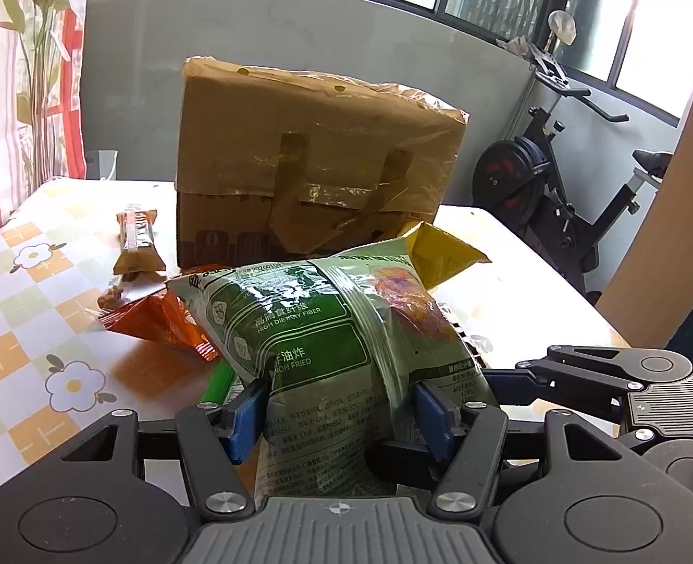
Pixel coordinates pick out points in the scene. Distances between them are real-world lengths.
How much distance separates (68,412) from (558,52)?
250.8cm

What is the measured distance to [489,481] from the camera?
6.3cm

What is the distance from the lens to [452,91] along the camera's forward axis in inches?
67.31

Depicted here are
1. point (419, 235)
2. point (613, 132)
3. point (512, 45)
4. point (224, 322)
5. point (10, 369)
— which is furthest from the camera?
point (512, 45)

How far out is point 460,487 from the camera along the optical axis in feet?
0.20

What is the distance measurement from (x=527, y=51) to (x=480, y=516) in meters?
2.29

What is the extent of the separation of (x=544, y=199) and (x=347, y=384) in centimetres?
173.6

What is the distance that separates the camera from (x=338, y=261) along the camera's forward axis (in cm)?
16.6

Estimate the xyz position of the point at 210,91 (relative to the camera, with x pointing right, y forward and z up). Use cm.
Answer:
(-12.2, 30.6, 17.3)

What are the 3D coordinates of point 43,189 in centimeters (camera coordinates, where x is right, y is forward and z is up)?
(-51.8, 50.3, 16.6)

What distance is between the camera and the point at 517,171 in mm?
1645

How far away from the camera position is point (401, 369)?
0.477ft

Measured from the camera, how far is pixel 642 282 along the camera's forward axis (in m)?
0.90

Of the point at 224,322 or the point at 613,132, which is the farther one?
the point at 613,132

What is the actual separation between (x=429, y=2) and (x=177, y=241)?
1845mm

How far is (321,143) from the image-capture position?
36.3 centimetres

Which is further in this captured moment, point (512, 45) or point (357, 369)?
point (512, 45)

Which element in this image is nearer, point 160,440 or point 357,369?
point 160,440

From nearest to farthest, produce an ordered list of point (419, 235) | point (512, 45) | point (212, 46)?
point (419, 235)
point (212, 46)
point (512, 45)

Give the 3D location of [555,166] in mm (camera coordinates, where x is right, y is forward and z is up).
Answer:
(915, 1478, 512)

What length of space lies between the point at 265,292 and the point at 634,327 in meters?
1.19

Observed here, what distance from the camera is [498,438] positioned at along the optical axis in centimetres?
7.9

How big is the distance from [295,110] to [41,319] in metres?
0.32
